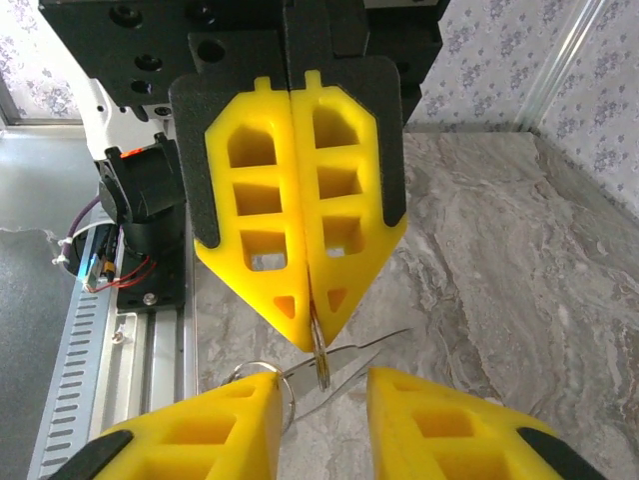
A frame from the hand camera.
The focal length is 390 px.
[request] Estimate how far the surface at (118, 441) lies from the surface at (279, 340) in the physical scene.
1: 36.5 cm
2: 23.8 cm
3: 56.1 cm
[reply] 1
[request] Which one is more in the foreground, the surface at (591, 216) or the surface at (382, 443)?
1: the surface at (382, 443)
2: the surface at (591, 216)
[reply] 1
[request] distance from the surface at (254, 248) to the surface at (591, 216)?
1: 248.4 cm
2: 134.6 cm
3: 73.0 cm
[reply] 3
